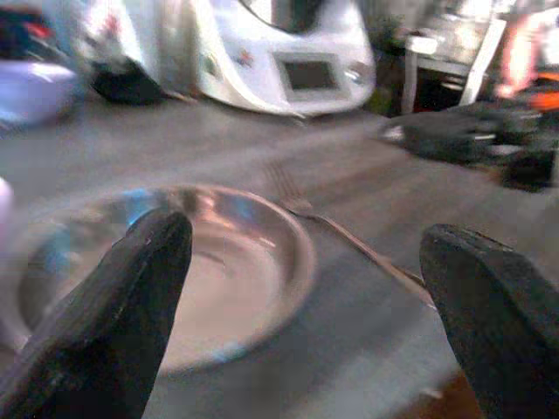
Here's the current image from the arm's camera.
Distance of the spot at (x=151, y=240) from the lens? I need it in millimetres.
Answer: 77
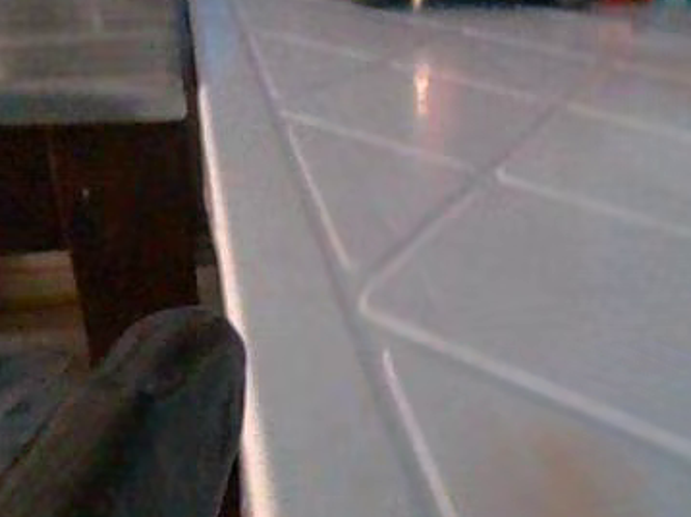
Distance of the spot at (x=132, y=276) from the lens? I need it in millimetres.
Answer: 423
